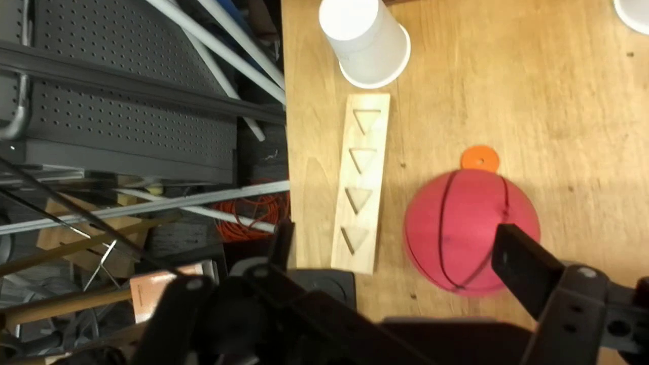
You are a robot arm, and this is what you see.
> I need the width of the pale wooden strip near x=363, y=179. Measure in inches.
Probably around 2.1 inches.
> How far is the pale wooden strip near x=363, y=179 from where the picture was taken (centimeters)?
Estimated at 43.9 centimeters.
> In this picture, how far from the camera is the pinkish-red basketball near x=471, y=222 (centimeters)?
Depth: 36.5 centimeters.
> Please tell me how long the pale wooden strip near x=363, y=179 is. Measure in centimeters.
It measures roughly 21.0 centimeters.
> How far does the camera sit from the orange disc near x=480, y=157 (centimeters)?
Close to 39.7 centimeters.
